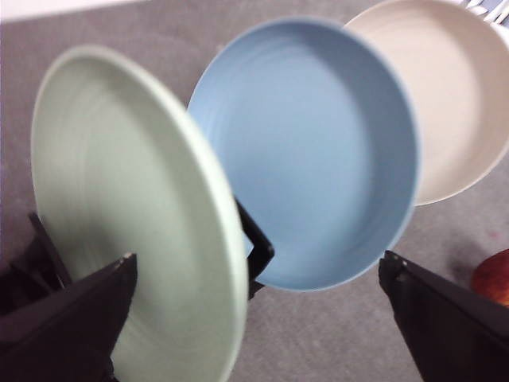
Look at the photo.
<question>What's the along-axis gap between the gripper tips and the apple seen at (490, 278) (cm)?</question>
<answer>Around 17.2 centimeters to go.</answer>
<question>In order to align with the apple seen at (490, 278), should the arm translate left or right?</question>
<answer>right</answer>
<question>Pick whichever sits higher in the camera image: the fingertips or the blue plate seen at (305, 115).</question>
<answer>The blue plate seen at (305, 115) is higher in the camera image.</answer>
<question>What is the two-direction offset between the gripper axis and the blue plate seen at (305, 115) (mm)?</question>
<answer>Shift 34 millimeters to the right and 29 millimeters up.</answer>
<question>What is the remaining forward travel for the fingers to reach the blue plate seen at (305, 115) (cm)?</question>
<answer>16.6 centimeters along the approach axis.</answer>
